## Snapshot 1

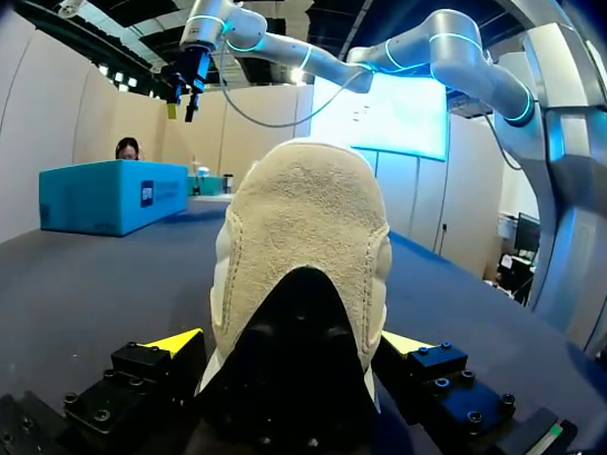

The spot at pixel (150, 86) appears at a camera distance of 3.6 metres.
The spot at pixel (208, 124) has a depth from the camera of 2.3 metres.
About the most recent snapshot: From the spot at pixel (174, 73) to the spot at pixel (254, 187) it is 0.5 metres.
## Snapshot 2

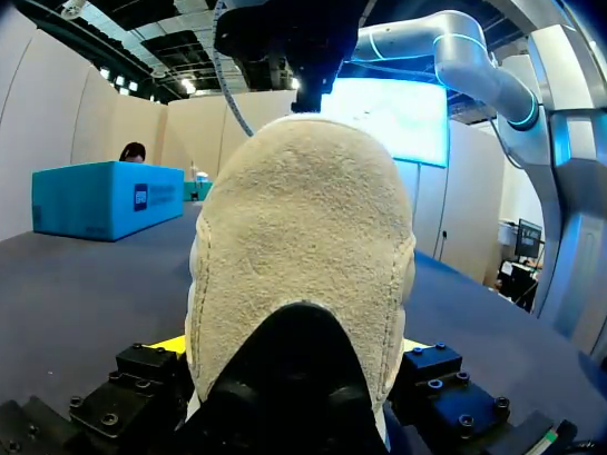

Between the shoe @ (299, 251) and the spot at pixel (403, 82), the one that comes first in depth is the shoe @ (299, 251).
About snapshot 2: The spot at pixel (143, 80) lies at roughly 3.3 metres from the camera.
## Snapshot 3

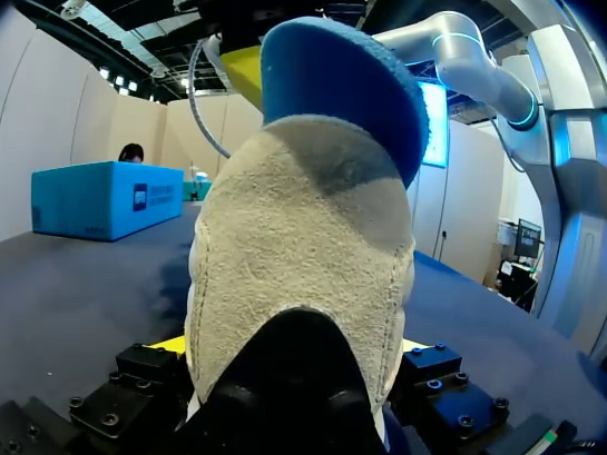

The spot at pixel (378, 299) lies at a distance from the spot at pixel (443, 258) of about 2.6 metres.
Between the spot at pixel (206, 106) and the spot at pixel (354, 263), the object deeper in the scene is the spot at pixel (206, 106).
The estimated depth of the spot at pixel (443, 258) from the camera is 2.2 metres.
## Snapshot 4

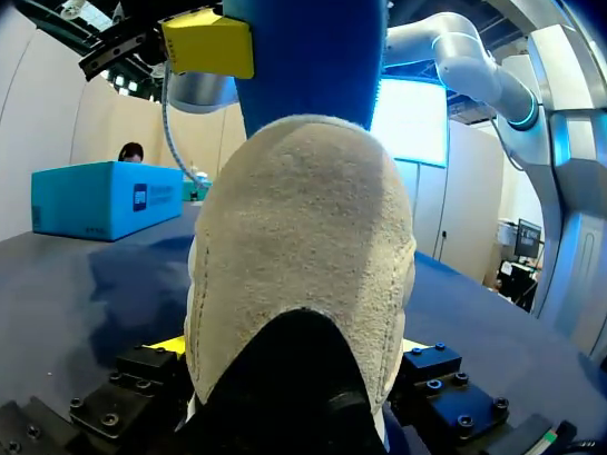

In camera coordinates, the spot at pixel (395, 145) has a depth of 1.5 metres.
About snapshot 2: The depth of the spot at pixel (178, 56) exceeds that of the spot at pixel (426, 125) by 1.8 metres.
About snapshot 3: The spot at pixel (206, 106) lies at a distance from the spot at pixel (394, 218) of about 2.8 metres.
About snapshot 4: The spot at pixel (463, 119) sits 2.5 metres from the camera.
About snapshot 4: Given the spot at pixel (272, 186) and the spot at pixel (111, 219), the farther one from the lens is the spot at pixel (111, 219).
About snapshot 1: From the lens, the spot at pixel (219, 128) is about 2.3 metres away.
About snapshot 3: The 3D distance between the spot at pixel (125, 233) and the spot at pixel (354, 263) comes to 0.4 metres.
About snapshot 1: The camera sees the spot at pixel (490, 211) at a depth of 2.1 metres.
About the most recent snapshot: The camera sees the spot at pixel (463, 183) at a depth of 2.1 metres.
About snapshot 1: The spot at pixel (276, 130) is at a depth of 2.2 metres.
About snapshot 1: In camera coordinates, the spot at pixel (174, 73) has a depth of 0.4 metres.
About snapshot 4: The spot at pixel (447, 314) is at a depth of 0.2 metres.
